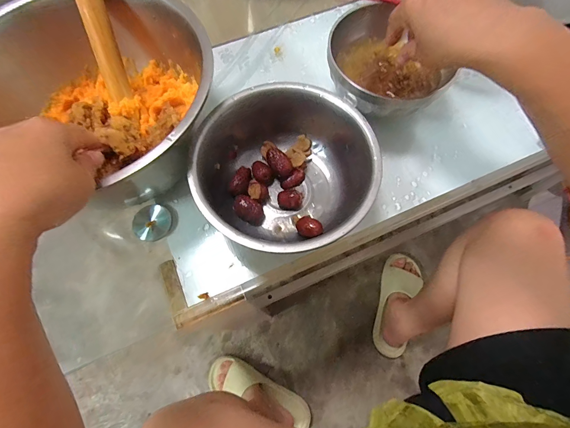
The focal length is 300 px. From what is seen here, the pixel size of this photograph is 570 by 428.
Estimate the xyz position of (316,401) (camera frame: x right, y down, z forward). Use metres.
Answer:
(0.078, 0.468, 0.757)

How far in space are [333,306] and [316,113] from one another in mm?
622

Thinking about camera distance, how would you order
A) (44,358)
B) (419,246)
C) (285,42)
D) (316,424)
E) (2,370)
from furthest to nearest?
(419,246) → (316,424) → (285,42) → (44,358) → (2,370)

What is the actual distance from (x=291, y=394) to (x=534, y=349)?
1.618 ft

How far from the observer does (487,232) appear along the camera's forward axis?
1.523 feet

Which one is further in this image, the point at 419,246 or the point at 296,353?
the point at 419,246

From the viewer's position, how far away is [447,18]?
260mm

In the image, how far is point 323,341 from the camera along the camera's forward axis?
0.808 metres

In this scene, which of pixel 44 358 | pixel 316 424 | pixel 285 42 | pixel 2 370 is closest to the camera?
pixel 2 370

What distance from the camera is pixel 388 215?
0.363 metres

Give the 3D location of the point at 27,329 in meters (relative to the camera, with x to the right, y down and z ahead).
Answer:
(-0.143, 0.064, 0.168)

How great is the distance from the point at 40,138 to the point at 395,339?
0.776 m

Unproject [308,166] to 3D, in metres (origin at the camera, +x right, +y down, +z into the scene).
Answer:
(0.029, -0.059, 0.374)

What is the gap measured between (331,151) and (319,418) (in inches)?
27.12

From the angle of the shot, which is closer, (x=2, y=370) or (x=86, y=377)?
(x=2, y=370)

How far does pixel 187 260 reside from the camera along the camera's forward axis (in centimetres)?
34.8

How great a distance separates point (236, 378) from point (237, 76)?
2.184 ft

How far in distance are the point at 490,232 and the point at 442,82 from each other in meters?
0.243

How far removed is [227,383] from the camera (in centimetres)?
72.9

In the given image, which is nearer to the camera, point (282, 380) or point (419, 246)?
point (282, 380)

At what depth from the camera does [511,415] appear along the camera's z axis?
1.176ft

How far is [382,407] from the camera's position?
1.396 ft

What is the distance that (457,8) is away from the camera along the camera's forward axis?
254mm
